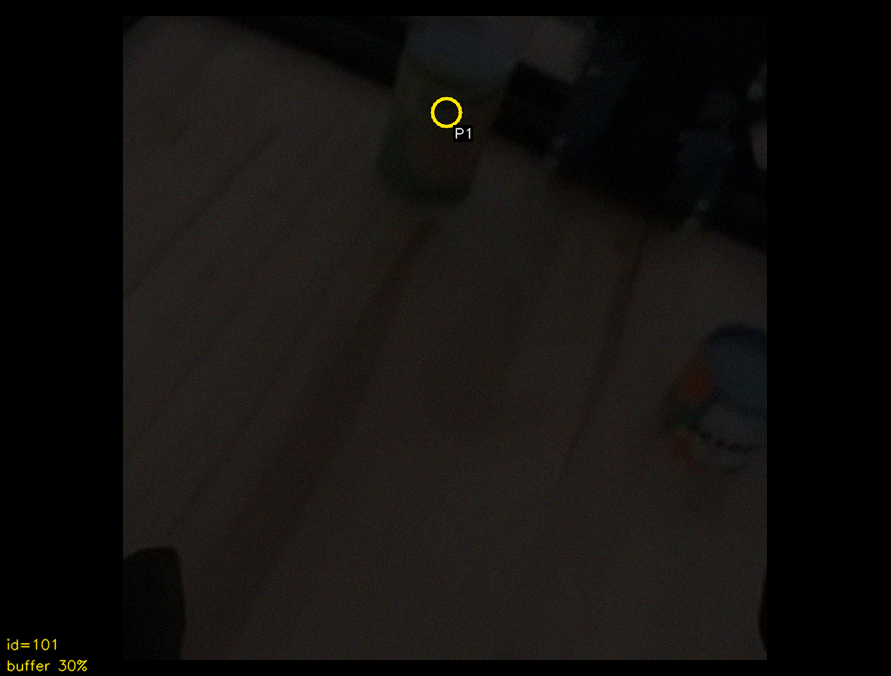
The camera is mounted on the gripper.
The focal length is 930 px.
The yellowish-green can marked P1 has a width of 6.4 cm.
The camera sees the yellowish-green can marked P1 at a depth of 56.0 cm.
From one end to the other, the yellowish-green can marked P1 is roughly 11.4 cm.
